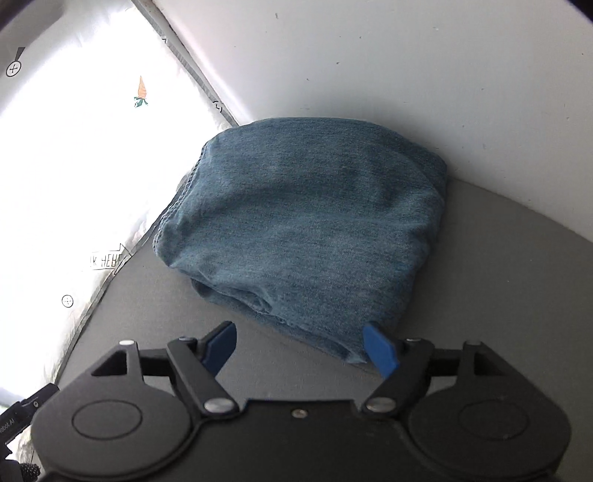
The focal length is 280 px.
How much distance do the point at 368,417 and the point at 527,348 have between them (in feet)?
0.493

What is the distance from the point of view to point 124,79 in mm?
322

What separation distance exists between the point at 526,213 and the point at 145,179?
1.826 ft

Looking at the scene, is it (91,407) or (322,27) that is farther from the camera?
(322,27)

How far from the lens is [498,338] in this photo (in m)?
0.137

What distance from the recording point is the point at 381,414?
0.052 m

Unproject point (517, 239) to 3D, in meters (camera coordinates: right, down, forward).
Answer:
(0.163, -0.014, 0.161)

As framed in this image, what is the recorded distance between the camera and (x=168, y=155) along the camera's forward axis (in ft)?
1.487

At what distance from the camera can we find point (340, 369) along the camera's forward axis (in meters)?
0.170

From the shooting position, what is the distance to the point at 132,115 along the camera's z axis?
0.368m

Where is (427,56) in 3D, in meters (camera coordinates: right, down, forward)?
(0.110, -0.178, 0.175)

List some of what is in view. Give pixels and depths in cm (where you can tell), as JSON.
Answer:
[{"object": "folded blue denim garment", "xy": [308, 223]}, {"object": "white wall", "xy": [408, 67], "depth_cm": 19.8}, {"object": "grey table", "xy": [156, 297], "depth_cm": 27.9}]

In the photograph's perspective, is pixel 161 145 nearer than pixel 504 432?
No

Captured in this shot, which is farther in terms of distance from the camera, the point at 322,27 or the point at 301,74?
the point at 301,74

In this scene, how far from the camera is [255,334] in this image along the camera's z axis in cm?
20.4

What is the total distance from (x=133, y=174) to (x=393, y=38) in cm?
46.1

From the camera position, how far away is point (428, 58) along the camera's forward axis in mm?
176

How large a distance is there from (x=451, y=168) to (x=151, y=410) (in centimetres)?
27.8
